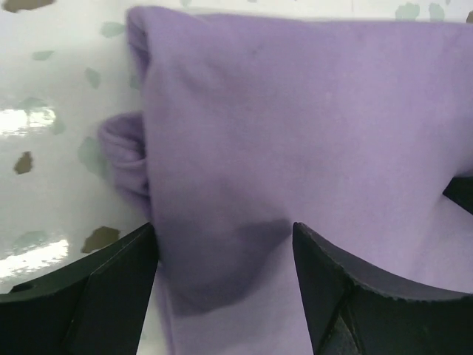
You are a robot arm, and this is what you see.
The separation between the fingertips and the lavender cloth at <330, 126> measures 78 mm.
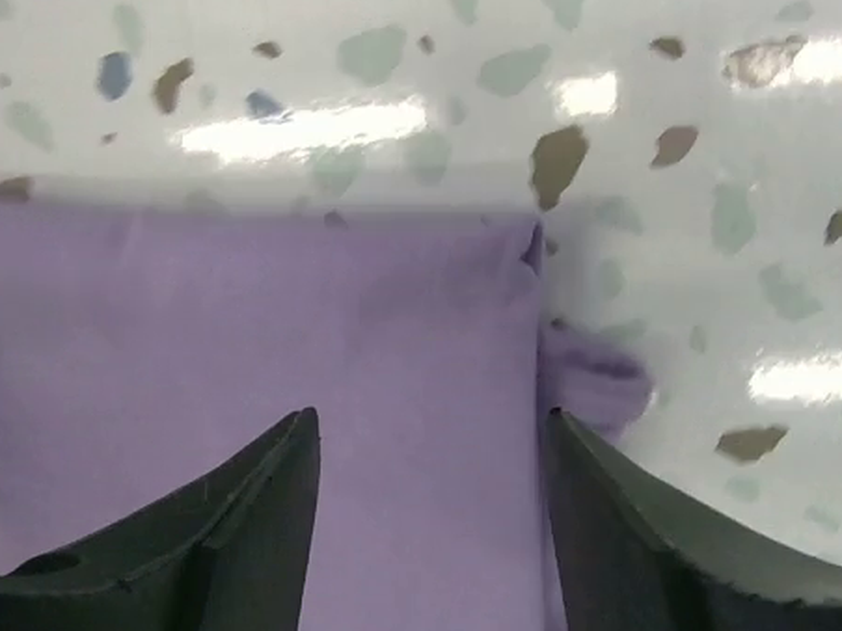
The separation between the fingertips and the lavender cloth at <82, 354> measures 177 mm.
